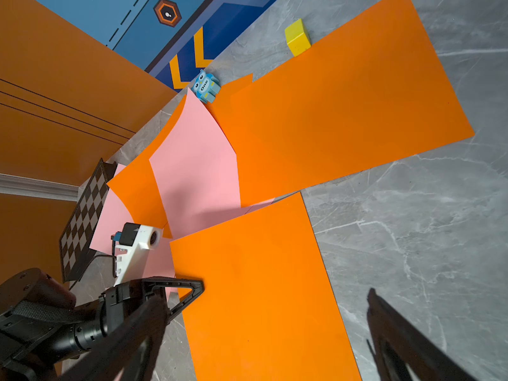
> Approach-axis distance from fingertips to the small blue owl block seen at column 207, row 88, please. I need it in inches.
Approx. 16.5 inches.
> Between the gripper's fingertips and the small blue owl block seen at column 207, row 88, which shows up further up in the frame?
The small blue owl block seen at column 207, row 88.
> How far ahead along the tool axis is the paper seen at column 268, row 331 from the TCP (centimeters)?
Approx. 11.4 centimeters.
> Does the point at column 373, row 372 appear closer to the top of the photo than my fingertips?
No.
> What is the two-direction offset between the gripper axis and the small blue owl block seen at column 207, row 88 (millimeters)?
125 millimeters to the left, 59 millimeters up.
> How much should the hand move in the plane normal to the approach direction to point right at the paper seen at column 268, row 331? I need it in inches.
0.1 inches to the right, 8.1 inches down.
